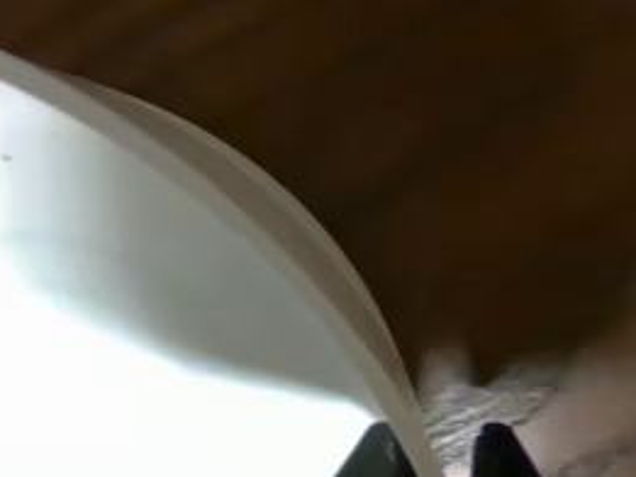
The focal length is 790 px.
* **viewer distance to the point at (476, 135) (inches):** 3.8
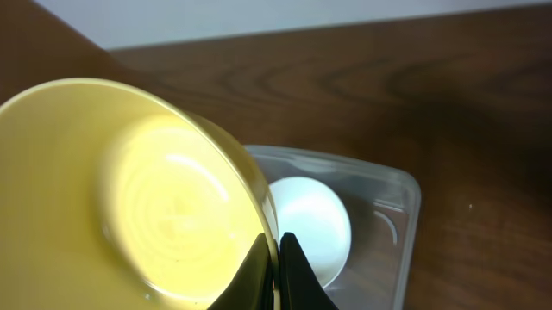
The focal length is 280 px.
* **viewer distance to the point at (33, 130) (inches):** 4.5
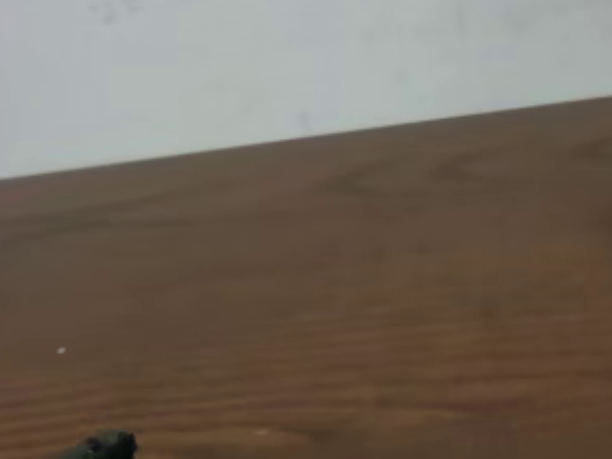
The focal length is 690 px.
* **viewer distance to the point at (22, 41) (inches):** 23.8
